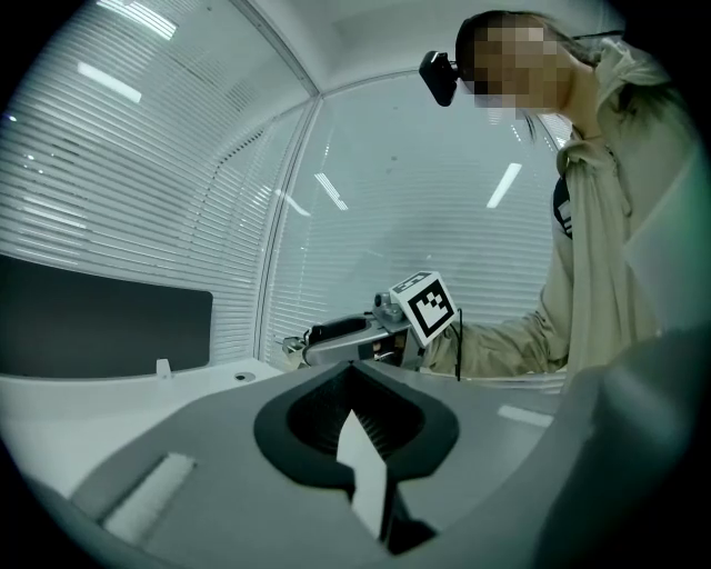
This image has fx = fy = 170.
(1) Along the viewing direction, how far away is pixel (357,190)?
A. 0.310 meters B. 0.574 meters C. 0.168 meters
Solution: B.
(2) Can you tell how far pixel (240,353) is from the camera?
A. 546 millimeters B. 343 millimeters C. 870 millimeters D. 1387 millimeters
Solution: A.
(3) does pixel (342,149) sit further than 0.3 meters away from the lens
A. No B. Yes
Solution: B.
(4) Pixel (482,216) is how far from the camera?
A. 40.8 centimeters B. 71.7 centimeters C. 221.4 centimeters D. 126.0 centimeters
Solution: A.
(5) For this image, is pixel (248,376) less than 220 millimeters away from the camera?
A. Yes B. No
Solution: B.
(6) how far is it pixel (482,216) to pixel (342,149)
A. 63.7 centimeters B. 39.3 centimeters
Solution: A.
